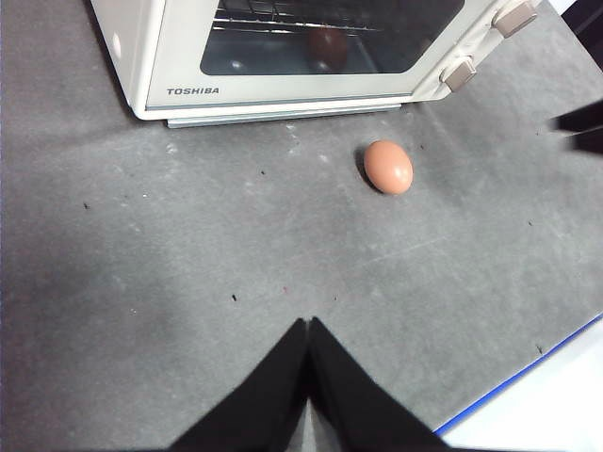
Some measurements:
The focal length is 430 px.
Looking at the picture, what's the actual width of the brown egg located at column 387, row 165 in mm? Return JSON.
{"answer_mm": 48}
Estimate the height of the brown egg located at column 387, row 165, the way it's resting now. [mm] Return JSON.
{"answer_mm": 32}
